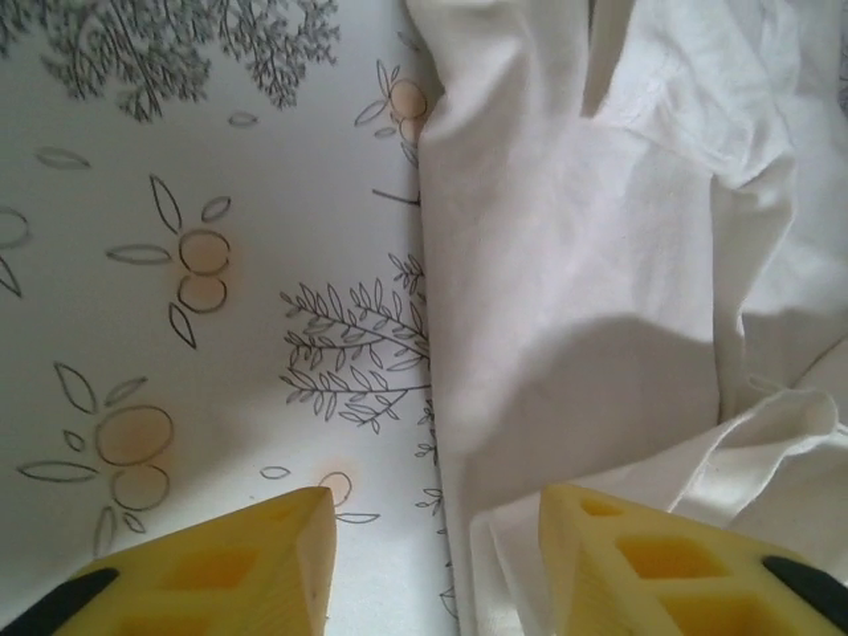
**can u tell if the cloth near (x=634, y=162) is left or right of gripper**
Right.

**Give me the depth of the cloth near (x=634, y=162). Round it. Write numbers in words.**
Sixteen centimetres.

